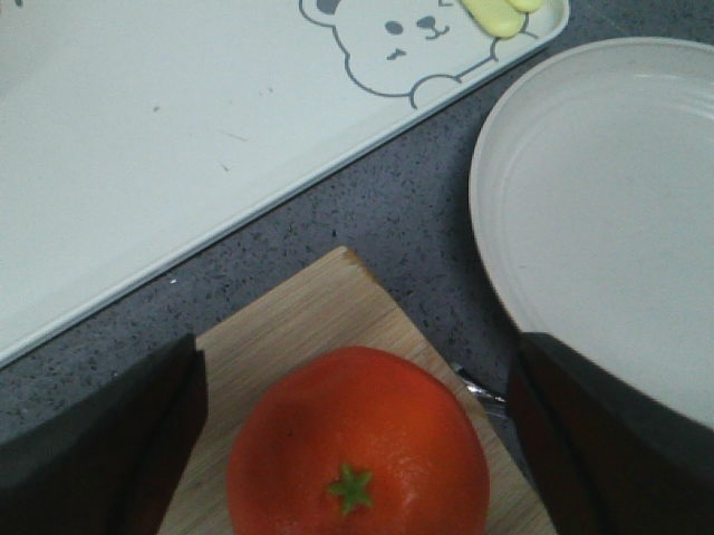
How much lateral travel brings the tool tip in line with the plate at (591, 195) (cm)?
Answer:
10.4 cm right.
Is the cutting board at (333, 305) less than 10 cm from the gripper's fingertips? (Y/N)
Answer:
Y.
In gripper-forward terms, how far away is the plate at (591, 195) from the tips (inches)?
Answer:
5.3 in.
